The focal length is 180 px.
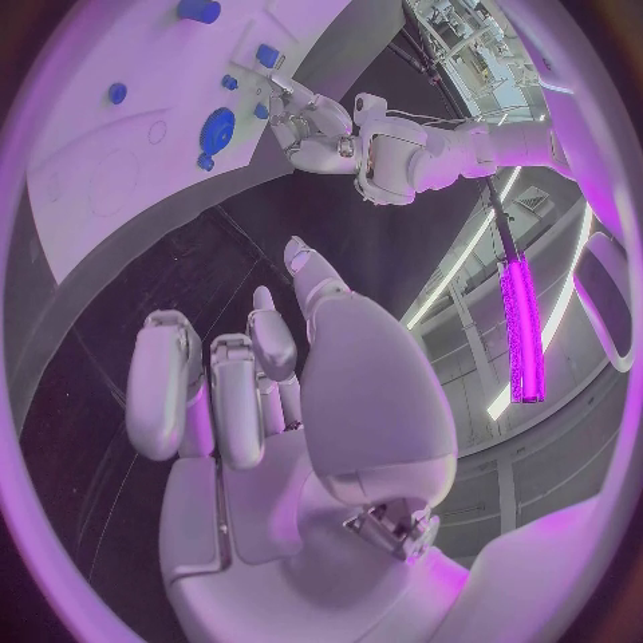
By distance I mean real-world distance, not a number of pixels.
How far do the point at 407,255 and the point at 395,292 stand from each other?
228 millimetres

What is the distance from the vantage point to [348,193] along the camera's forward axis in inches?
33.90

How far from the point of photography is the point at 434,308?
9.172 ft

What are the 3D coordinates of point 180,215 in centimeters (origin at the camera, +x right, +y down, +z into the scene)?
(-24.0, -15.1, 24.4)

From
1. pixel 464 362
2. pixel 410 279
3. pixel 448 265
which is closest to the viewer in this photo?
pixel 410 279

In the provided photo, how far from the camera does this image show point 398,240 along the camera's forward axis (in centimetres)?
102.7

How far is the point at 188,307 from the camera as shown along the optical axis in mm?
666

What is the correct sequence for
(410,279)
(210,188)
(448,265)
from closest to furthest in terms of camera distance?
1. (210,188)
2. (410,279)
3. (448,265)

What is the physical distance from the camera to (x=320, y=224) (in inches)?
36.62

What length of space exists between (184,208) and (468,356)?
3166mm

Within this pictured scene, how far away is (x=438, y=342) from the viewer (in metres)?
2.577

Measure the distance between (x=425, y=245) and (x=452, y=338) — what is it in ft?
6.704

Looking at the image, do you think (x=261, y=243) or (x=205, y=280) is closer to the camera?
(x=205, y=280)

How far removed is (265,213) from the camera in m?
0.856

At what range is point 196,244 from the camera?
0.700 m

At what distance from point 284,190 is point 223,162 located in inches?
25.20

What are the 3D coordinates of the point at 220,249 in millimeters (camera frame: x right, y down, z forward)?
(-465, -280, 781)

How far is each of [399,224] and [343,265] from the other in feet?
1.365

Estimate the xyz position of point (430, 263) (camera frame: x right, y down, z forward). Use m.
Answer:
(0.826, -0.336, 1.119)

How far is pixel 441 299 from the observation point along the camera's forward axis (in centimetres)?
272.8

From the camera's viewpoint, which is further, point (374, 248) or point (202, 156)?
point (374, 248)

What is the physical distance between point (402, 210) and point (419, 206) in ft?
0.450

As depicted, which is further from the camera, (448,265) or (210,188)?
(448,265)
